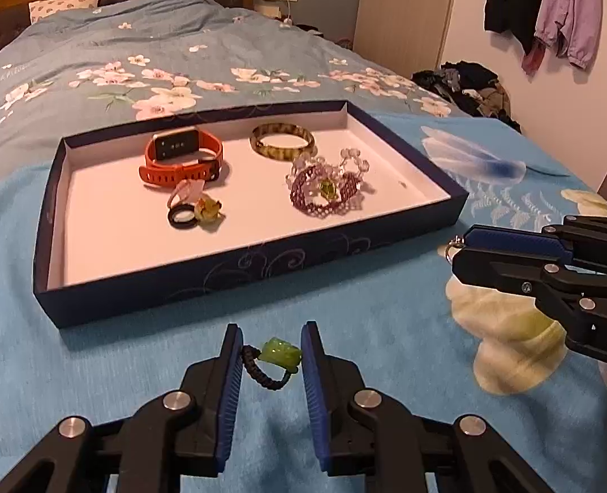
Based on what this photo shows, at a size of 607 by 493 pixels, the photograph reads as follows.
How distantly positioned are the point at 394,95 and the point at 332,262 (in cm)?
71.5

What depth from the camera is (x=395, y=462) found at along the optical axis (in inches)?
2.34

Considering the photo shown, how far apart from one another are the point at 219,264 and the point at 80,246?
10.8cm

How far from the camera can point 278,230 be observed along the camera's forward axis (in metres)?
0.237

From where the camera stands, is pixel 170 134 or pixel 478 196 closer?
pixel 170 134

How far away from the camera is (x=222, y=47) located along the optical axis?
1000mm

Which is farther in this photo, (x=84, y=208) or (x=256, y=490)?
(x=84, y=208)

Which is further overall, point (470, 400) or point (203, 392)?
point (470, 400)

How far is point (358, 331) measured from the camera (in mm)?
187

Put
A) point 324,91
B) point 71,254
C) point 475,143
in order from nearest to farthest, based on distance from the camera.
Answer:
point 71,254
point 475,143
point 324,91

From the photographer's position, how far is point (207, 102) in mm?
541

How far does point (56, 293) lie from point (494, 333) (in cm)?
25.2

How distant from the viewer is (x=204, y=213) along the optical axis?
223 mm

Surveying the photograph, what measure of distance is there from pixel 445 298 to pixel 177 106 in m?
0.489

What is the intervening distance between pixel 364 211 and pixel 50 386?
0.240 m

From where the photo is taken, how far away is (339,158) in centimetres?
32.3

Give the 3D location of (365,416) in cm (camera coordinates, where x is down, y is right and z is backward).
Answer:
(4.0, 1.5, -7.6)

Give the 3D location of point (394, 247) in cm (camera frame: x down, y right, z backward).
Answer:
(0.1, 6.5, -24.2)

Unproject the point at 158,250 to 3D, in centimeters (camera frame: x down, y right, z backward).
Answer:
(0.3, -9.2, -20.8)

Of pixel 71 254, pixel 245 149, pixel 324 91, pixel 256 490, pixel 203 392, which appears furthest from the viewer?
pixel 324 91

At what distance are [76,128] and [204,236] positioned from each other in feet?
1.214

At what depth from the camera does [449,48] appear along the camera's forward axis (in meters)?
1.665

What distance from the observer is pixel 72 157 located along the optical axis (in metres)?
0.256
